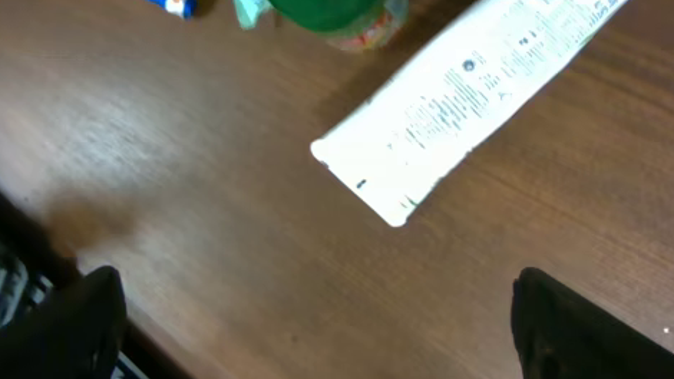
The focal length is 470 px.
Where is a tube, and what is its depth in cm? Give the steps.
Position in the image: (496, 69)
Opposite edges: (470, 7), (544, 84)
Apparent size = √((544 - 470)² + (84 - 7)²) = 107 px
Physical size ≈ 5.6 cm
Depth = focal length × physical size / apparent size = 470 × 5.6 / 107 = 24.6 cm
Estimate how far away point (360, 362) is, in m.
0.305
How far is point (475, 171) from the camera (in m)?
0.283
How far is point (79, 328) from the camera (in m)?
0.080
